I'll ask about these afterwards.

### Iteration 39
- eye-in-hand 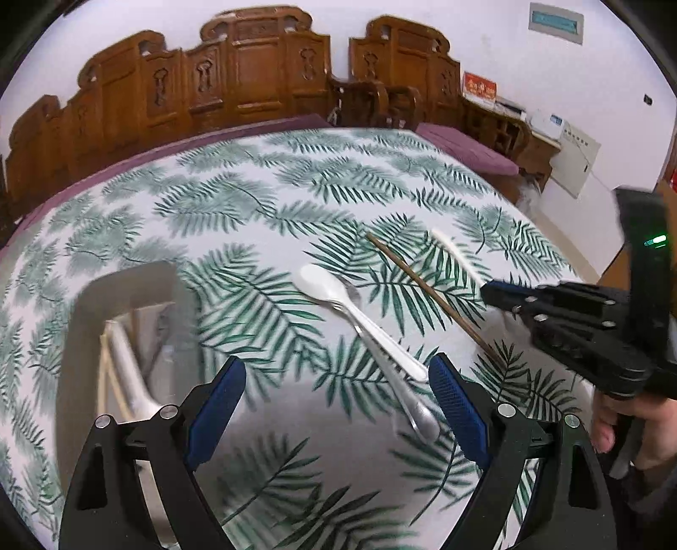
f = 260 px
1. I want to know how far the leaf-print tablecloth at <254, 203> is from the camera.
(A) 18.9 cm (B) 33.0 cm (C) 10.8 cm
(B) 33.0 cm

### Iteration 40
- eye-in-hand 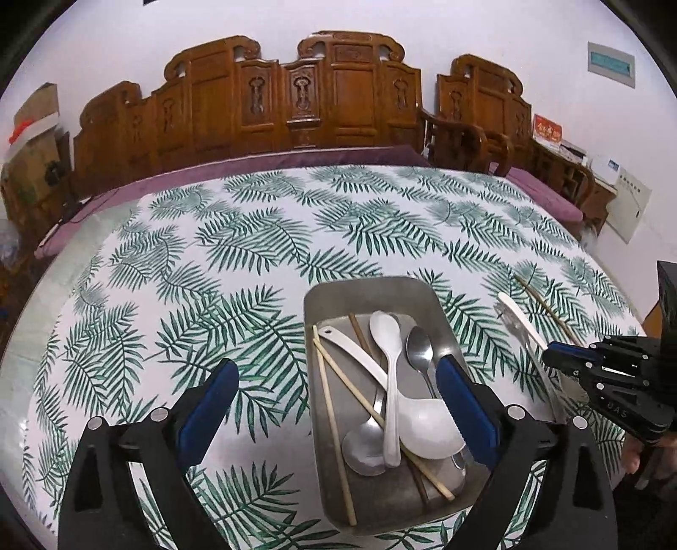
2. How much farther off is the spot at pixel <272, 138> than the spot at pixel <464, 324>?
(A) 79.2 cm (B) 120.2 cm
(A) 79.2 cm
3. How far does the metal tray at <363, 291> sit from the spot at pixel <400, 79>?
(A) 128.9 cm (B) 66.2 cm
(A) 128.9 cm

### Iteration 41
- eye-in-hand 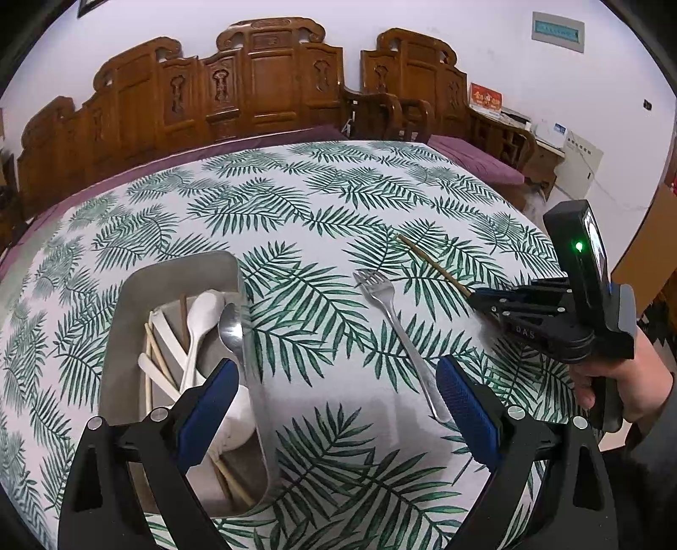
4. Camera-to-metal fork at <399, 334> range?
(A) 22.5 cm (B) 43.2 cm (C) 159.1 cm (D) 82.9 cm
(A) 22.5 cm
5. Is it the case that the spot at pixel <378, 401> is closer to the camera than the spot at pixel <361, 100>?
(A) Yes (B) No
(A) Yes
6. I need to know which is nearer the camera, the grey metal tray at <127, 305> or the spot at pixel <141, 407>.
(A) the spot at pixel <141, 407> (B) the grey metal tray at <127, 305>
(A) the spot at pixel <141, 407>
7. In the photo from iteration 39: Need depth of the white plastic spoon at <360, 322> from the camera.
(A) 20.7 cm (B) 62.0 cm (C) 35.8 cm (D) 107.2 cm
(A) 20.7 cm
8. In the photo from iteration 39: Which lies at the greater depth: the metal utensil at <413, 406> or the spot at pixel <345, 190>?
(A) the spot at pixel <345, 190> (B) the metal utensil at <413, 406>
(A) the spot at pixel <345, 190>

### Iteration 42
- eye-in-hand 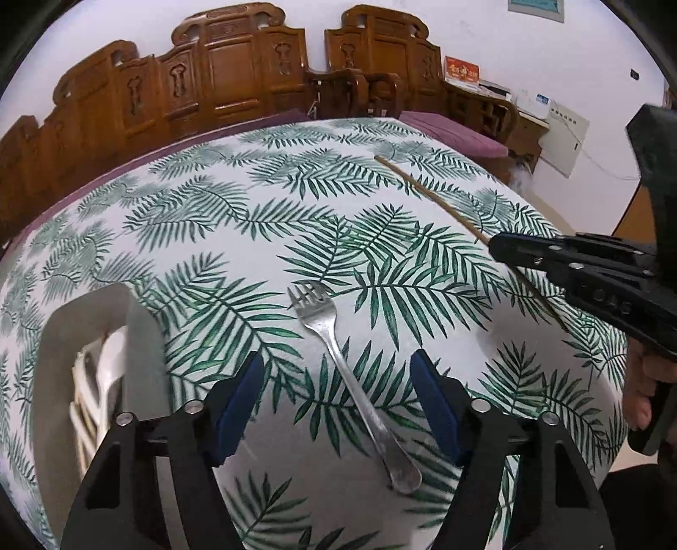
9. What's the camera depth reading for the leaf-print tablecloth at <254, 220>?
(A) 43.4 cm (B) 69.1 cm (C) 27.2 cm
(C) 27.2 cm

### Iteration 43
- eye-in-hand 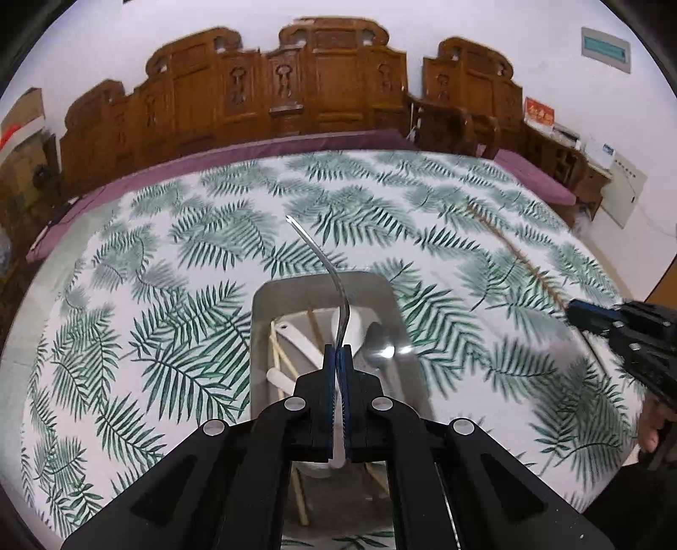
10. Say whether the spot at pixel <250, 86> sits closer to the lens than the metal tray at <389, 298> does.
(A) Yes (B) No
(B) No
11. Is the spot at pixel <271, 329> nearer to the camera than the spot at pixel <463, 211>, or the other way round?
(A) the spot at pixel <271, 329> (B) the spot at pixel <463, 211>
(A) the spot at pixel <271, 329>
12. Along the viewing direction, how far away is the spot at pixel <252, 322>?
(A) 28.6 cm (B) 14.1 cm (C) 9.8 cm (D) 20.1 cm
(D) 20.1 cm
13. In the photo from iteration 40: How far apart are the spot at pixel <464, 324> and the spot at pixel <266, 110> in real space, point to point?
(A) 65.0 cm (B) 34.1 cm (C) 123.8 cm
(C) 123.8 cm

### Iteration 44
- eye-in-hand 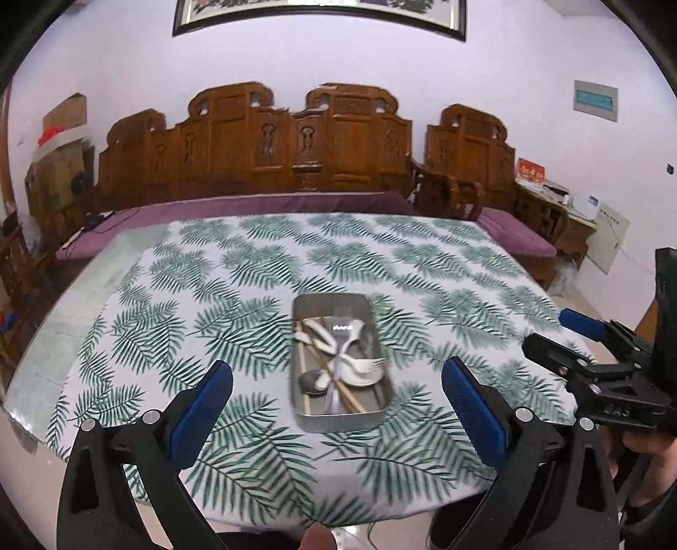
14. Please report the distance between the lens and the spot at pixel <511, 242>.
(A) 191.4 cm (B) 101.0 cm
(B) 101.0 cm
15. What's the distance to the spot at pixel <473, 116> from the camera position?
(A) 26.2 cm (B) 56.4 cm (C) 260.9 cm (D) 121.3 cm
(D) 121.3 cm
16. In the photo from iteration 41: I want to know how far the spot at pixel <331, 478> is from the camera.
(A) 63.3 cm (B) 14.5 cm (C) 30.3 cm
(B) 14.5 cm
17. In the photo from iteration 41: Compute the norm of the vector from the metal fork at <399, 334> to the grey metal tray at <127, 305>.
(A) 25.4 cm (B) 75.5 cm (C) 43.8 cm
(A) 25.4 cm
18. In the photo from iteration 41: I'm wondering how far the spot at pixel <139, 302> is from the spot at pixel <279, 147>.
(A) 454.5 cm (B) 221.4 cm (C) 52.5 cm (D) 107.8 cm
(C) 52.5 cm
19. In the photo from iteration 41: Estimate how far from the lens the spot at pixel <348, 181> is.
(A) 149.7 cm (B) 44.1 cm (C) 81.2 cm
(B) 44.1 cm
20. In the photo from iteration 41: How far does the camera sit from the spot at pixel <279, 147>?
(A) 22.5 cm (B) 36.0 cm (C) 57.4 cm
(C) 57.4 cm
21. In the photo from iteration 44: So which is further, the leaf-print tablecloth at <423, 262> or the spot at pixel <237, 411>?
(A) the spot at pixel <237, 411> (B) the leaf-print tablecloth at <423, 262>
(B) the leaf-print tablecloth at <423, 262>
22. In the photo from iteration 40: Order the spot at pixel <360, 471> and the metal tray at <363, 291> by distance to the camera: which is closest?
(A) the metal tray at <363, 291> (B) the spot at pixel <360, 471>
(B) the spot at pixel <360, 471>
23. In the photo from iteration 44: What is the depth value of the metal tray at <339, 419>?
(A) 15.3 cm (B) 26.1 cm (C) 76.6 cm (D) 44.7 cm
(B) 26.1 cm
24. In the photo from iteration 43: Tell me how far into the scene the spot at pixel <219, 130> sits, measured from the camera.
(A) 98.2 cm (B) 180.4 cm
(A) 98.2 cm
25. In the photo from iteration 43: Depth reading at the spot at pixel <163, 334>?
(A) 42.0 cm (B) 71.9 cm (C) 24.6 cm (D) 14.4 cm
(C) 24.6 cm
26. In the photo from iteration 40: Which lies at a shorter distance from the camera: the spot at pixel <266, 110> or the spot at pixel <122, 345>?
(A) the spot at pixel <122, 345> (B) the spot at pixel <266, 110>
(A) the spot at pixel <122, 345>
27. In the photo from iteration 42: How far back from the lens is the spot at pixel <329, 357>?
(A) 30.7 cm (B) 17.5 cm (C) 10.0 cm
(B) 17.5 cm
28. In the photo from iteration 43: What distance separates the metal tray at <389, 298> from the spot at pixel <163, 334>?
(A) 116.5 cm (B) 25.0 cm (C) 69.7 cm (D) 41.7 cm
(B) 25.0 cm
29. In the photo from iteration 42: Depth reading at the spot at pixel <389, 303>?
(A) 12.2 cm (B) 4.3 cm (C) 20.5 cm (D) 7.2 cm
(C) 20.5 cm
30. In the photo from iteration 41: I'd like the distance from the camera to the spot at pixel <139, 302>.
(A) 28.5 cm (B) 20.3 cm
(B) 20.3 cm
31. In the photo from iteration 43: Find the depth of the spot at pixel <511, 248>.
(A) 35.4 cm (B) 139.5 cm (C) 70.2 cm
(A) 35.4 cm
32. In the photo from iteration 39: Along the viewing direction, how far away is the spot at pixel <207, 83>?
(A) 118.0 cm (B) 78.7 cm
(B) 78.7 cm
